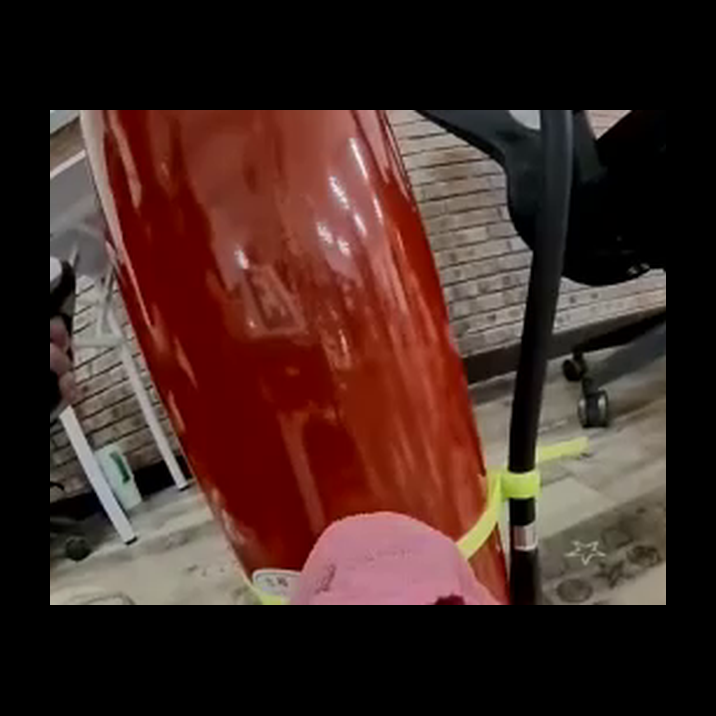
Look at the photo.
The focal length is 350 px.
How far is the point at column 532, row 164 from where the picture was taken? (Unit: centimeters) Around 70.9 centimetres.
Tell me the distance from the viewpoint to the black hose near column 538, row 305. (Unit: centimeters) Around 14.4 centimetres.
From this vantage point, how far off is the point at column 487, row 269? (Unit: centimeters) Around 119.0 centimetres.
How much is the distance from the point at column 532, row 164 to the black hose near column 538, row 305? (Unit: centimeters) Around 75.3 centimetres.
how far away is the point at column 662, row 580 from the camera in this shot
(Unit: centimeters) Around 18.1 centimetres.
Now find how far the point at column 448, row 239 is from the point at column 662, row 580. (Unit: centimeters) Around 115.0 centimetres.
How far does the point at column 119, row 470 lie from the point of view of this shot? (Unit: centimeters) Around 100.1 centimetres.
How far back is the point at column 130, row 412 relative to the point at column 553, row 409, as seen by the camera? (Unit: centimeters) Around 47.8 centimetres.
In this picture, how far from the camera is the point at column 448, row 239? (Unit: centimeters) Around 118.3 centimetres.
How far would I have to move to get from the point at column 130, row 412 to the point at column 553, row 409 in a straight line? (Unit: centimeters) Around 130.5 centimetres.
